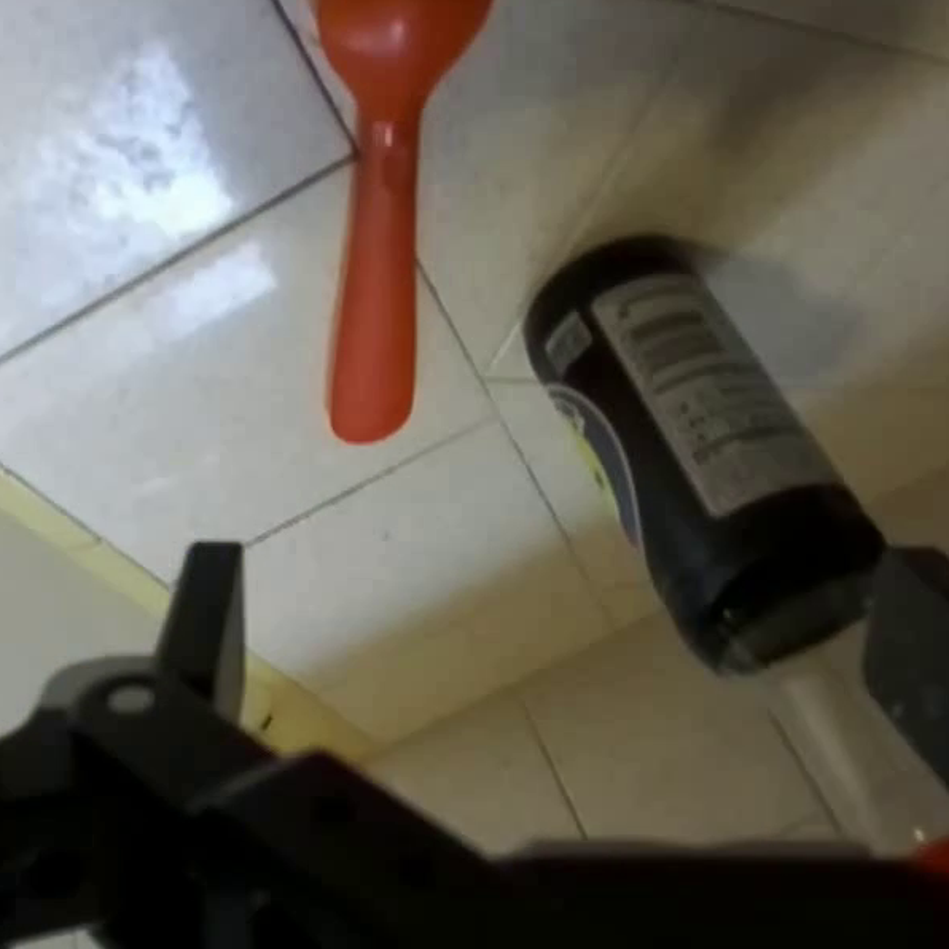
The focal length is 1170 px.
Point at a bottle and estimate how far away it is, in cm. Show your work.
Pixel: (742, 518)
Opposite edges: (564, 267), (819, 642)
Apparent size = √((819 − 564)² + (642 − 267)²) = 453 px
True size ≈ 10.2 cm
Distance = focal length × true size / apparent size = 1170 × 10.2 / 453 = 26.3 cm
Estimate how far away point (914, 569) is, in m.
0.15
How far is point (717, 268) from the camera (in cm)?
30.3
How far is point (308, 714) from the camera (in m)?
0.44
